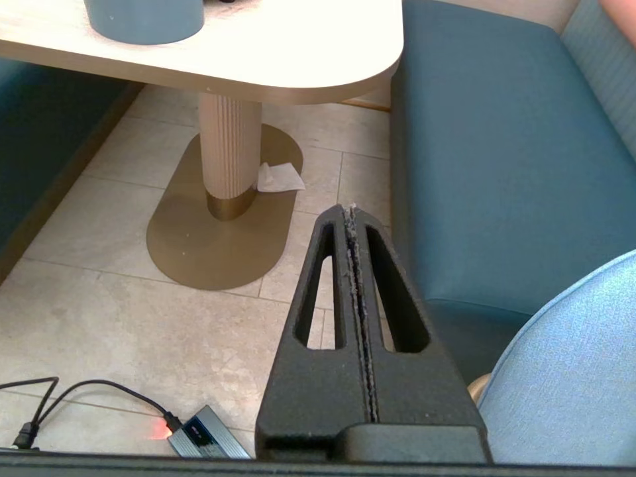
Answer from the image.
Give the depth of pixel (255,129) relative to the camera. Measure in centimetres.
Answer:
About 110.4 cm
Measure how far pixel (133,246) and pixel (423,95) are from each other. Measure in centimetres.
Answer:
About 82.5 cm
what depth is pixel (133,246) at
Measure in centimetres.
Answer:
About 112.8 cm
